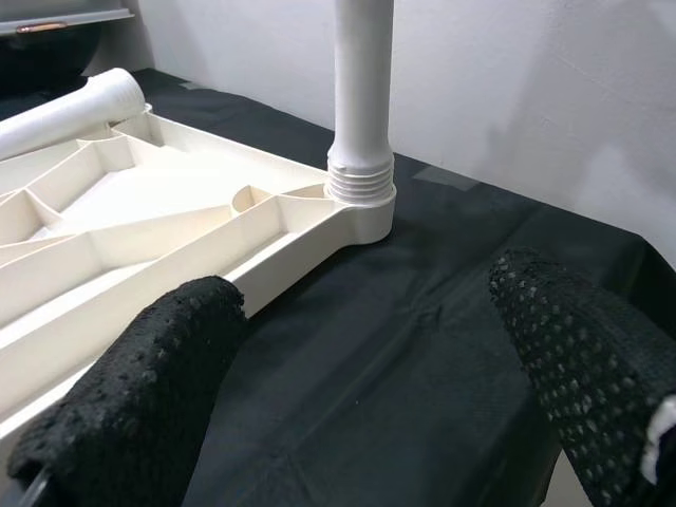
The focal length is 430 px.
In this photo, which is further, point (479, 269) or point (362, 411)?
point (479, 269)

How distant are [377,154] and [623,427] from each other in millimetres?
241

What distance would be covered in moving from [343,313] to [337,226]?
0.064 m

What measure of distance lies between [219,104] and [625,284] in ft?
1.677

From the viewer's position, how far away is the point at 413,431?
197 millimetres

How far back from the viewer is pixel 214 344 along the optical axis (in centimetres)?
8.4

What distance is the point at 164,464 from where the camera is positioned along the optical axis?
0.065 metres

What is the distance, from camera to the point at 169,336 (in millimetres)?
70

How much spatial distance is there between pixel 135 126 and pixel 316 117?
204 mm

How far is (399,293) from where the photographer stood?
26.9 cm

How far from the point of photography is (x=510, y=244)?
0.316m

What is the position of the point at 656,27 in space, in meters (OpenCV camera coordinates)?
(0.221, -0.157, 0.296)

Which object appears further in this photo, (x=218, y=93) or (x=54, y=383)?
(x=218, y=93)

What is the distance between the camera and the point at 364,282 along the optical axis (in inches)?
10.94

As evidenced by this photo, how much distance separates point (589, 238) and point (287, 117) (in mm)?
373

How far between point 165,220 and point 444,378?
0.197 m

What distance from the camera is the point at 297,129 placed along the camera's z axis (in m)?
0.513

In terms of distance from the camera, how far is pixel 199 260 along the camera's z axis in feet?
0.878

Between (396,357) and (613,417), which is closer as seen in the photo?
(613,417)

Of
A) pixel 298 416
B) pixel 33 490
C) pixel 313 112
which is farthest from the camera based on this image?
pixel 313 112

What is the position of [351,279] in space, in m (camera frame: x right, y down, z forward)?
(0.009, 0.015, 0.280)

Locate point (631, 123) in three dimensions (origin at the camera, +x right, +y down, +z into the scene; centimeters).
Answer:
(22.5, -10.2, 32.7)

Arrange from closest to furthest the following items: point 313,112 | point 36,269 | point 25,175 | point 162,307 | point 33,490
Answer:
point 33,490, point 162,307, point 36,269, point 25,175, point 313,112
